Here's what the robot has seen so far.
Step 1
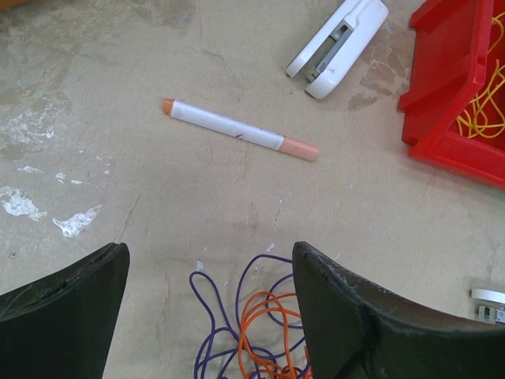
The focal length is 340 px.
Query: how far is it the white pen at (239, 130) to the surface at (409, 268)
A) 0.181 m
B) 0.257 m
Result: A) 0.181 m
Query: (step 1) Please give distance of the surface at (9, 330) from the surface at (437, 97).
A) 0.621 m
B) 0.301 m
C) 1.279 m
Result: B) 0.301 m
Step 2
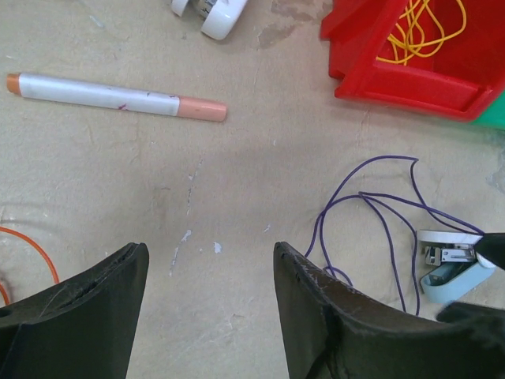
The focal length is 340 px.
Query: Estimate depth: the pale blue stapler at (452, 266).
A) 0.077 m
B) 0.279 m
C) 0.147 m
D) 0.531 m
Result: B) 0.279 m
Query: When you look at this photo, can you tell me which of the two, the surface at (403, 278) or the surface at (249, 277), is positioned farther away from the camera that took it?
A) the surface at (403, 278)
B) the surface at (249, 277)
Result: A) the surface at (403, 278)
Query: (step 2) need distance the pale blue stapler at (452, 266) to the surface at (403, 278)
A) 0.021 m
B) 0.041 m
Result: B) 0.041 m
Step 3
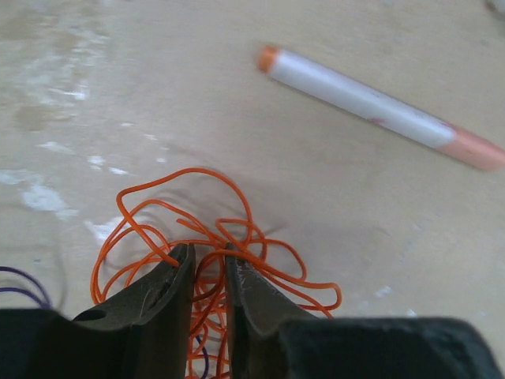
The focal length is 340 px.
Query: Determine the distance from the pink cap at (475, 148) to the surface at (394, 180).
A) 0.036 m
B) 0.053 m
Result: A) 0.036 m
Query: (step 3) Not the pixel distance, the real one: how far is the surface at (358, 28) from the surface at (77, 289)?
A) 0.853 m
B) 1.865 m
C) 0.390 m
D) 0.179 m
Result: D) 0.179 m
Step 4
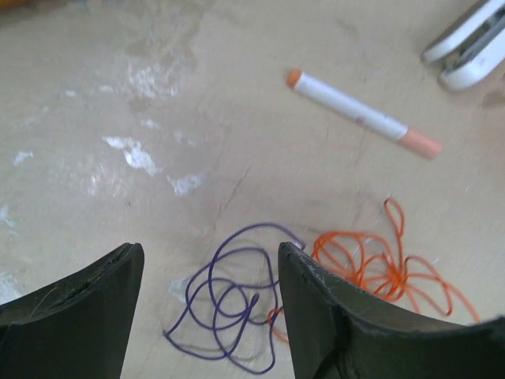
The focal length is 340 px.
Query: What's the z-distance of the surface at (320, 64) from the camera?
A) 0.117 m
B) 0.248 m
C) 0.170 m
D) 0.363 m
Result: B) 0.248 m
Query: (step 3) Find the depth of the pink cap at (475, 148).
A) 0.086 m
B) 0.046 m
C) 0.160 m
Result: C) 0.160 m
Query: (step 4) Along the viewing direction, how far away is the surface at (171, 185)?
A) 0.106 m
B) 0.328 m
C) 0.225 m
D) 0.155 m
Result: C) 0.225 m
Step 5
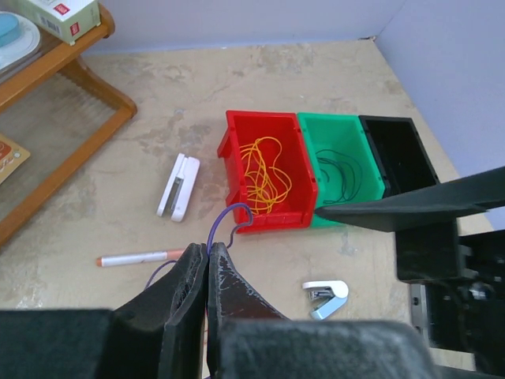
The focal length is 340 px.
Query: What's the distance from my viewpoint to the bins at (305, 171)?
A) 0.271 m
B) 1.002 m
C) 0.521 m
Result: C) 0.521 m
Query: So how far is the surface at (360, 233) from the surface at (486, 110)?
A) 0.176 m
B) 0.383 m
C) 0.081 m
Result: B) 0.383 m
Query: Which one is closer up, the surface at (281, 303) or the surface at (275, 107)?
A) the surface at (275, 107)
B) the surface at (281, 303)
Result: B) the surface at (281, 303)
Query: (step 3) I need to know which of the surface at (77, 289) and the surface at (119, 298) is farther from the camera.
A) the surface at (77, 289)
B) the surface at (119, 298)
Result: A) the surface at (77, 289)
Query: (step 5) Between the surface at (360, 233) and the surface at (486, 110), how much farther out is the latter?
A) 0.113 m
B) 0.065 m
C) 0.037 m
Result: A) 0.113 m
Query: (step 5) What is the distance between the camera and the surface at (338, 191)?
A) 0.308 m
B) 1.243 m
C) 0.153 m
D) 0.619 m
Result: D) 0.619 m
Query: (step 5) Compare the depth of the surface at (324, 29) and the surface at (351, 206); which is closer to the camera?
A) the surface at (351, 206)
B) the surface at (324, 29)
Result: A) the surface at (351, 206)
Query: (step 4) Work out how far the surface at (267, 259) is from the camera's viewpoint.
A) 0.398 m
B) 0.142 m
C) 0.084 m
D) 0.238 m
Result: D) 0.238 m
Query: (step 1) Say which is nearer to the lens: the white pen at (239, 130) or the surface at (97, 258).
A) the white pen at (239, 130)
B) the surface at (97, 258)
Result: B) the surface at (97, 258)
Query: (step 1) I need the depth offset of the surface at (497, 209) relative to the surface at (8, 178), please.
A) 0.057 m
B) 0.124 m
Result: B) 0.124 m
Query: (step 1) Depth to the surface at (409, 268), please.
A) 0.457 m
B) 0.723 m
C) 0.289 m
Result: C) 0.289 m
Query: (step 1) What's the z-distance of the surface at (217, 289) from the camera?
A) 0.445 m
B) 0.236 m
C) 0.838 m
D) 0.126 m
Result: B) 0.236 m
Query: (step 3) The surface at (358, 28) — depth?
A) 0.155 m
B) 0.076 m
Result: A) 0.155 m
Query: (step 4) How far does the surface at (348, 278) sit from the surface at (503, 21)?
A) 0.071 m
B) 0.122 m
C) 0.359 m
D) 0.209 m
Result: D) 0.209 m
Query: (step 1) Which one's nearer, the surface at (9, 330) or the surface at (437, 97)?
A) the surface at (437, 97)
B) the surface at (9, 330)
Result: B) the surface at (9, 330)
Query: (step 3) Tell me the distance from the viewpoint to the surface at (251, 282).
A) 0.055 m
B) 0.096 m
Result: B) 0.096 m
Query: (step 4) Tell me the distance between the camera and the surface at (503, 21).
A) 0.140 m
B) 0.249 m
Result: B) 0.249 m
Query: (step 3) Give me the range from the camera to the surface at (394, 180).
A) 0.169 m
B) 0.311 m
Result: A) 0.169 m
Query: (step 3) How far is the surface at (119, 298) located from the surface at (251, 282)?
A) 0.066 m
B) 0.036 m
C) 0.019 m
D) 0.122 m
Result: B) 0.036 m
